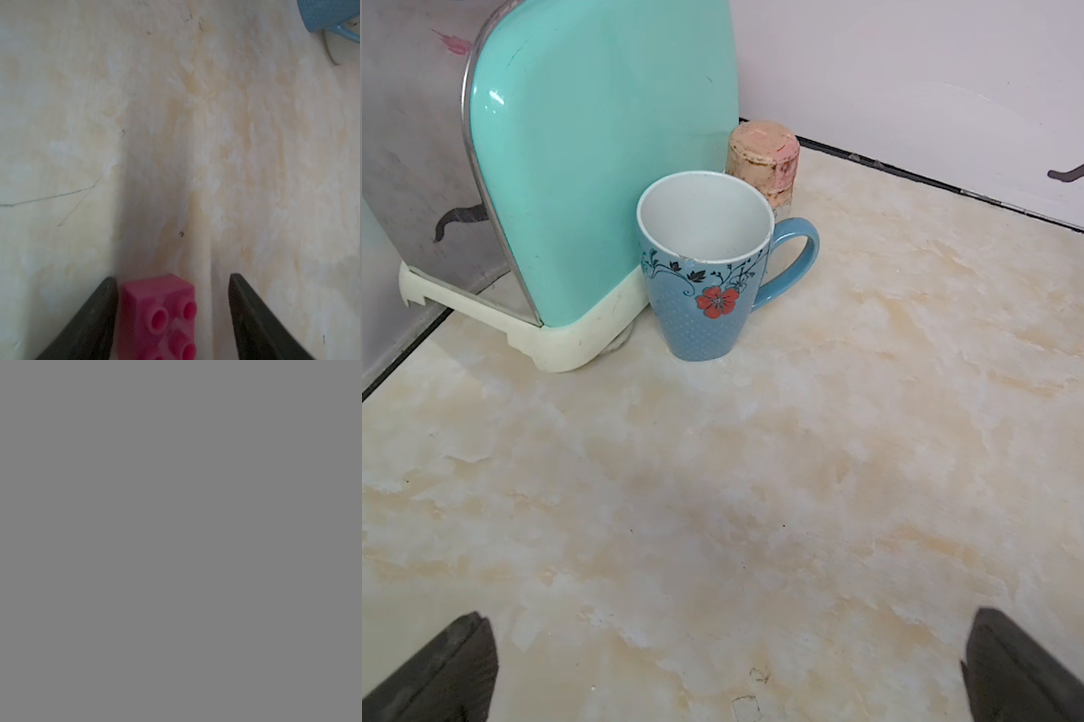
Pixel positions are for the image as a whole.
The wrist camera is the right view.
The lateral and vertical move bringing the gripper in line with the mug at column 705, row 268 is 9 mm to the left and 8 mm up.
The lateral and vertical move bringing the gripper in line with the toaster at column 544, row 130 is 89 mm to the left and 73 mm up.
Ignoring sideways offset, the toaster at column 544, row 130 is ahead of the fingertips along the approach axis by 211 mm.
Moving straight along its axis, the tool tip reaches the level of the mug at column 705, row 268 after 205 mm.
